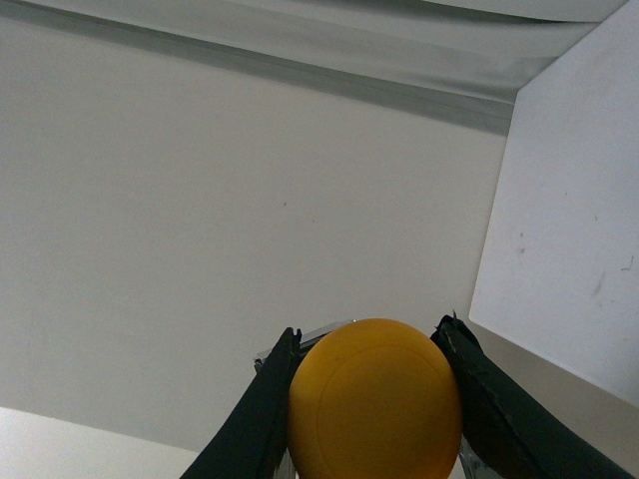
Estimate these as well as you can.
Question: The spot at pixel column 438, row 138 closer than the spot at pixel column 415, row 33?
Answer: nope

Question: The spot at pixel column 575, row 125 closer than the spot at pixel column 294, row 217?
Answer: yep

Question: The spot at pixel column 543, row 73 closer than the spot at pixel column 528, row 17?
Answer: nope

